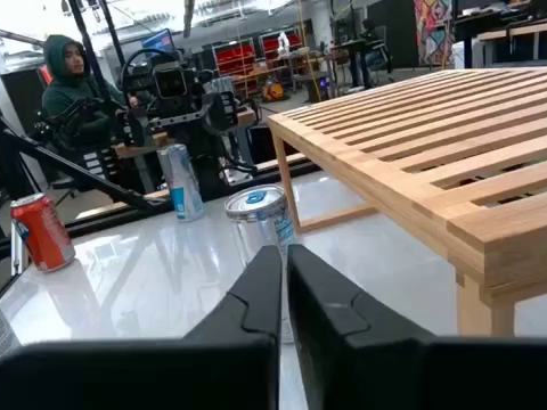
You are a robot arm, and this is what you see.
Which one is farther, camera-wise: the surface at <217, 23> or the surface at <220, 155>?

The surface at <217, 23>.

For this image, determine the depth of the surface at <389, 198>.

18.3 cm.

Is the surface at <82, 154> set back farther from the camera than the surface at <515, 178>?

Yes.

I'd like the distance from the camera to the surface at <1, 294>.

52.9 cm.

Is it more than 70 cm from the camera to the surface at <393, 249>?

No.

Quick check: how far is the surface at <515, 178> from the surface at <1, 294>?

65.1 cm.

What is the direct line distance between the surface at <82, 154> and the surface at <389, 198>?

254.2 cm.

